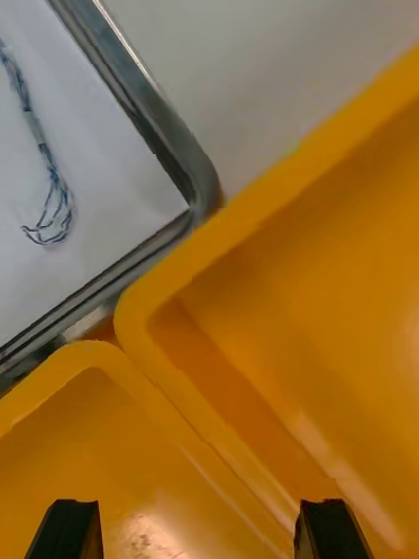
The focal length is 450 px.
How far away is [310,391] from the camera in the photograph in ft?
0.938

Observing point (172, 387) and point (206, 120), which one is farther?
point (206, 120)

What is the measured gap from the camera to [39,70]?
0.258 metres

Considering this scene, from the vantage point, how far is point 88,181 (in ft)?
0.878

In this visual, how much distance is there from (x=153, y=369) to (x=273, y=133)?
0.149 metres

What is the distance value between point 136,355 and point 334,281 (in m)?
0.129

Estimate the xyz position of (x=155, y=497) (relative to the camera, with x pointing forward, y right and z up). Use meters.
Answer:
(0.311, -0.039, -0.157)

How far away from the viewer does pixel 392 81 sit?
190mm

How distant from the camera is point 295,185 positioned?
0.652 ft

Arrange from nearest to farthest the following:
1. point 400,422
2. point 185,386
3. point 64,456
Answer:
point 185,386 → point 400,422 → point 64,456

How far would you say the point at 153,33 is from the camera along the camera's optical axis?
0.252 meters

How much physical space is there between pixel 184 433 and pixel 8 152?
0.642 feet

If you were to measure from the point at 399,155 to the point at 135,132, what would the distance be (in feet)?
0.497

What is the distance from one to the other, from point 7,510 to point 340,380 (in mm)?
264

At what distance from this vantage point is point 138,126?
25.9cm

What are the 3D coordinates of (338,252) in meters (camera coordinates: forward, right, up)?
(0.267, 0.077, 0.016)

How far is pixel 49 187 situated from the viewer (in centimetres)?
27.0

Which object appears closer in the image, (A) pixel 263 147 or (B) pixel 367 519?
(A) pixel 263 147

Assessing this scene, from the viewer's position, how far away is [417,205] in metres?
0.259

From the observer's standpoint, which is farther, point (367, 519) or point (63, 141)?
point (367, 519)

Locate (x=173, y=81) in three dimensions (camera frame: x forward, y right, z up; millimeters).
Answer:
(256, -21, 112)

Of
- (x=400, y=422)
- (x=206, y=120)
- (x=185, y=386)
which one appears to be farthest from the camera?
(x=400, y=422)

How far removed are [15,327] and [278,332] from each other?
0.565 feet
